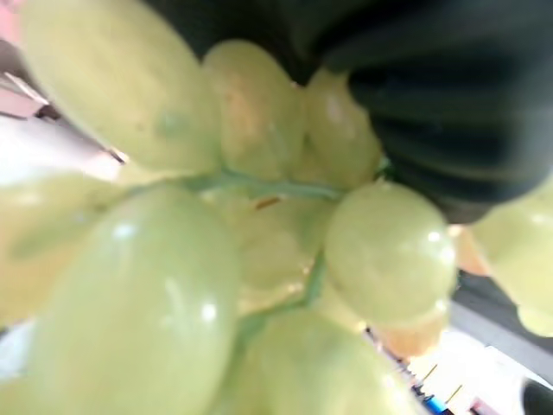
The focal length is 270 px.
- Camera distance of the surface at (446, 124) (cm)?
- About 5.0 centimeters.
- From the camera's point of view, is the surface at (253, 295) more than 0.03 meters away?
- Yes.
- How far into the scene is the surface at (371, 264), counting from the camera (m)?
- About 0.064 meters.
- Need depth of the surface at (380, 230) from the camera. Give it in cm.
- About 6.3 centimeters.
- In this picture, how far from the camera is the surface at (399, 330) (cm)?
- About 7.1 centimeters.
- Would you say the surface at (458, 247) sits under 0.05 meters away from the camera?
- No.
